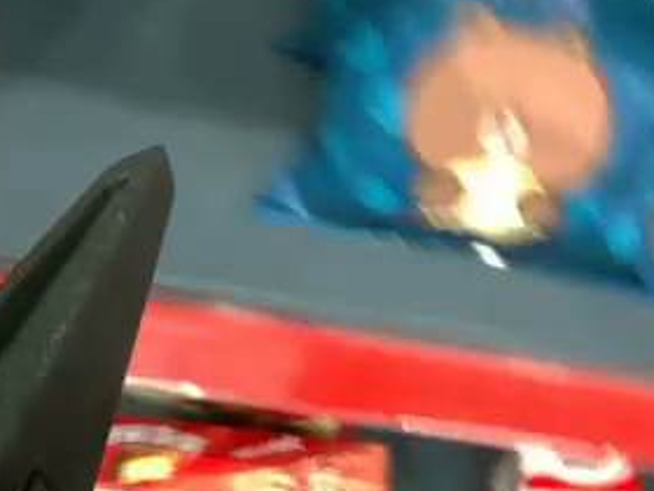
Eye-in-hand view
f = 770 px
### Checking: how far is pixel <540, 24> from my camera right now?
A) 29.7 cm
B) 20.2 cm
A)

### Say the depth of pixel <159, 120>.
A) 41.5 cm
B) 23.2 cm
A)

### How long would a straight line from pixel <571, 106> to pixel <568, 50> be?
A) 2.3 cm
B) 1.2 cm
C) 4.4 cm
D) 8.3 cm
A)

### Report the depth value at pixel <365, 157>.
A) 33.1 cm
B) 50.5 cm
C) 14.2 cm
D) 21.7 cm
A)

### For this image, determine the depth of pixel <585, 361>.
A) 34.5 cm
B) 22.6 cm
A)

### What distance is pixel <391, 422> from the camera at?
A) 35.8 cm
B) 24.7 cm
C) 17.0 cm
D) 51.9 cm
A)

